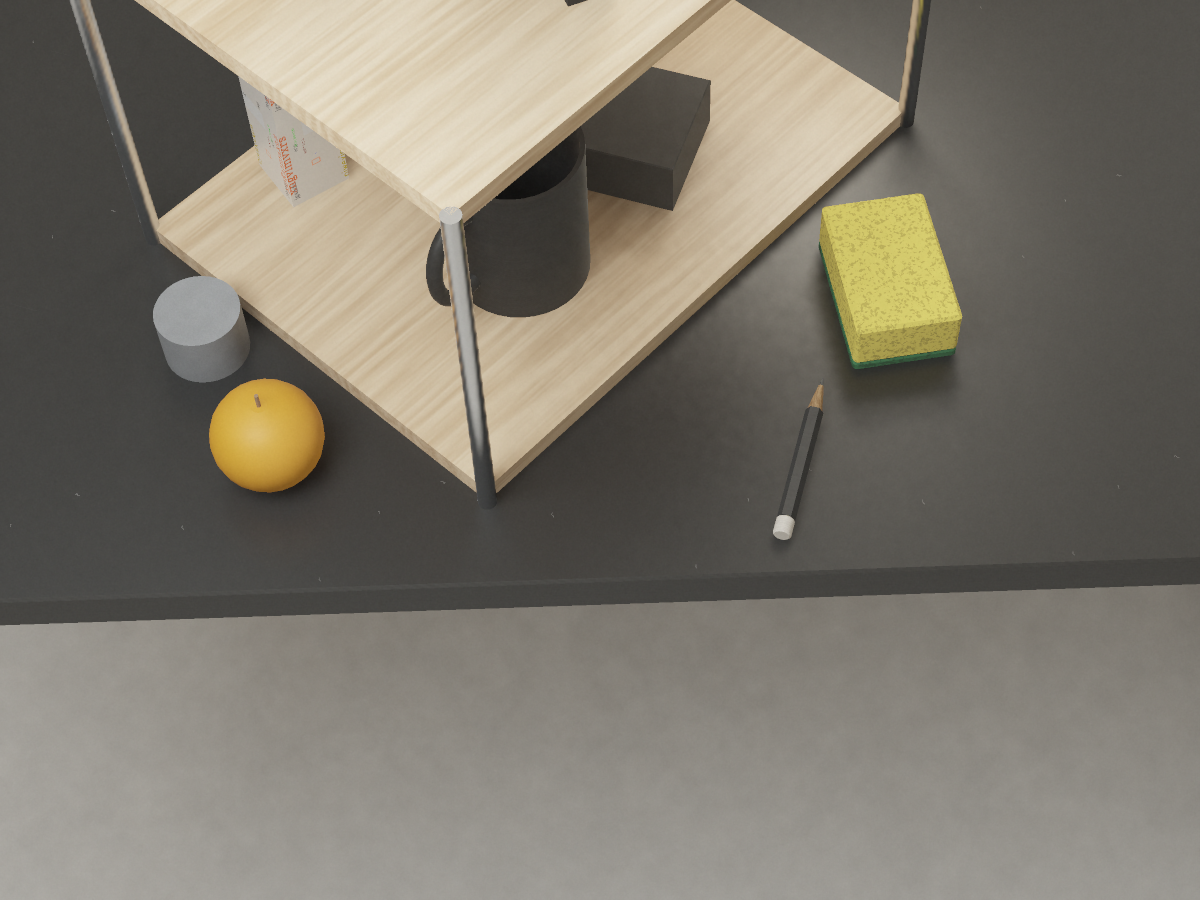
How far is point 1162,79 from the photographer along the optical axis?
1433 millimetres

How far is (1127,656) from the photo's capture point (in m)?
2.198

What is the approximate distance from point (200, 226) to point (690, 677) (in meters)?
0.973

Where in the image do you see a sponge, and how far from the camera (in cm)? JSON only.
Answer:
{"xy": [889, 281], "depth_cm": 129.8}

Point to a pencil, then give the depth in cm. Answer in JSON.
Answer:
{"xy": [799, 466], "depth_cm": 126.1}

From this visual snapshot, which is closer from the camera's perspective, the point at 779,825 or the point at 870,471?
the point at 870,471

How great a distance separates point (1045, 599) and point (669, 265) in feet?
3.360

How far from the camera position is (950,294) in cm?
129.1

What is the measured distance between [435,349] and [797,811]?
95.1 centimetres

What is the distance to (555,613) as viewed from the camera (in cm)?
224.2

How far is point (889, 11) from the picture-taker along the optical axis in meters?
1.473

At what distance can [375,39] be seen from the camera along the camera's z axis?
1.111 m

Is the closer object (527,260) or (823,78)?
(527,260)

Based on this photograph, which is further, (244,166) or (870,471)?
(244,166)

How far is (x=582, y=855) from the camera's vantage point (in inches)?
82.46

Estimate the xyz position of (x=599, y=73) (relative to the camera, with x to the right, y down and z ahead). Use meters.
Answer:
(0.000, -0.191, 1.094)

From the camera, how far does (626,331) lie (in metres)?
1.314

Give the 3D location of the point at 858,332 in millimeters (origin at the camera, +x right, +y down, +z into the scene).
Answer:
(153, -70, 1280)

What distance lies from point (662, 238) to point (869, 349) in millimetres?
154
